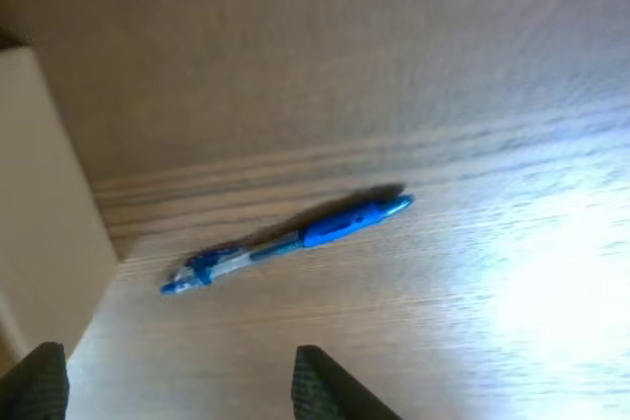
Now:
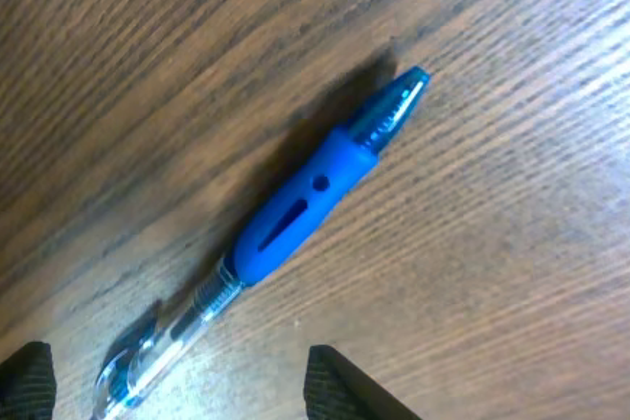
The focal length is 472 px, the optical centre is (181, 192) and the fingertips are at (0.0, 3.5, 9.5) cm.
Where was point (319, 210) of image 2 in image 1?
[352, 228]
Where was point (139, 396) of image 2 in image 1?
[212, 280]
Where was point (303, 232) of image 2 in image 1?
[341, 234]
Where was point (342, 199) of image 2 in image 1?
[362, 228]
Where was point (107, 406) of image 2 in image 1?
[190, 280]
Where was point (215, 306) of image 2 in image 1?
[282, 250]
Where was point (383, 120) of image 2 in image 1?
[391, 207]
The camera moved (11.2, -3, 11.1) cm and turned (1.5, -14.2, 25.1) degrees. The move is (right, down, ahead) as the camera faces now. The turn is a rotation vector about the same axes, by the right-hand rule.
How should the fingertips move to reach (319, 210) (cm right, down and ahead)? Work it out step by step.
Same point in image 1: (352, 228)
Lens distortion: small
With the camera's turn undone = (352, 228) rotated by (-1.5, 14.2, -25.1) degrees = (499, 132)
Parallax in x = 499 − 319 = 180 px
Pixels from centre = 499 − 181 = 318 px
Depth = (focal length × move right − pixels from centre × move ahead) ÷ parallax = (472 × 11.2 − 318 × 11.1) ÷ 180 = (5286.4 − 3529.8) ÷ 180 = 1756.6 ÷ 180 = 9.8 cm
Right of the camera = (x − centre x) × depth ÷ focal length = (319 − 181) × 9.8 ÷ 472 = 2.9 cm
Down from the camera = (y − centre y) × depth ÷ focal length = (210 − 192) × 9.8 ÷ 472 = 0.4 cm
Offset = (right, down, depth) − fingertips = (2.9, 0.4, 9.8) − (0.0, 3.5, 9.5) = (2.9, -3.1, 0.3) cm
Between the fingers? no
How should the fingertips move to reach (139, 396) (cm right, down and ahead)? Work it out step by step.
Same point in image 1: (212, 280)
Lens distortion: small
With the camera's turn undone = (212, 280) rotated by (-1.5, 14.2, -25.1) degrees = (371, 249)
Parallax in x = 371 − 139 = 232 px
Pixels from centre = 371 − 181 = 190 px
Depth = (focal length × move right − pixels from centre × move ahead) ÷ parallax = (472 × 11.2 − 190 × 11.1) ÷ 232 = (5286.4 − 2109) ÷ 232 = 3177.4 ÷ 232 = 13.7 cm
Right of the camera = (x − centre x) × depth ÷ focal length = (139 − 181) × 13.7 ÷ 472 = -1.2 cm
Down from the camera = (y − centre y) × depth ÷ focal length = (396 − 192) × 13.7 ÷ 472 = 5.9 cm
Offset = (right, down, depth) − fingertips = (-1.2, 5.9, 13.7) − (0.0, 3.5, 9.5) = (-1.2, 2.4, 4.2) cm
Between the fingers? no
